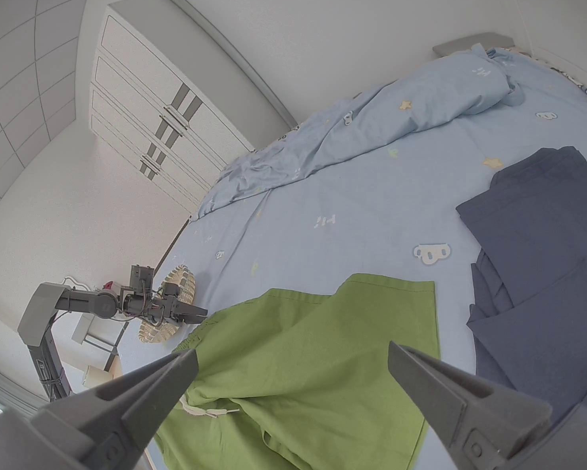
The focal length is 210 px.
Find the difference in distance from the camera, pixel (443, 105) versus pixel (232, 345). 55 mm.
the camera and pixel (118, 272) less than 1000 mm apart? Nope.
Give the depth of pixel (200, 83) relative to the camera. 1056 mm.
Give me the direct distance from pixel (200, 83) to pixel (118, 272). 2899 mm.
Depth reading at pixel (416, 414)? 140 mm.
What's the depth to pixel (171, 366)? 63 mm.
